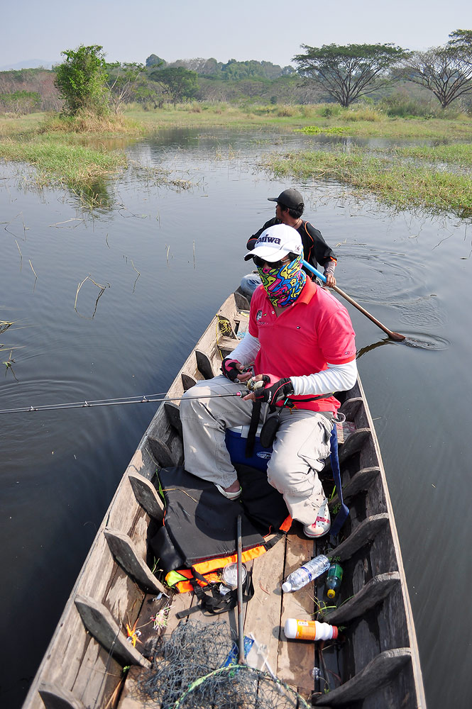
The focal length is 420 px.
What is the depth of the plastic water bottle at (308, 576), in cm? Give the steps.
Opposite edges: (282, 590), (328, 558)
True size ≈ 39.9 cm
Apparent size = √((328 − 282)² + (590 − 558)²) = 56 px
Distance = focal length × true size ÷ apparent size = 420 × 39.9 ÷ 56 = 299.2 cm
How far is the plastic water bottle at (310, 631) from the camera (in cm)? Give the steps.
Opposite edges: (283, 628), (338, 632)
True size ≈ 34.3 cm
Apparent size = √((338 − 283)² + (632 − 628)²) = 55 px
Distance = focal length × true size ÷ apparent size = 420 × 34.3 ÷ 55 = 261.9 cm
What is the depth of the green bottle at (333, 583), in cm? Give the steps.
Opposite edges: (338, 563), (329, 598)
True size ≈ 26.1 cm
Apparent size = √((338 − 329)² + (598 − 563)²) = 36 px
Distance = focal length × true size ÷ apparent size = 420 × 26.1 ÷ 36 = 304.5 cm
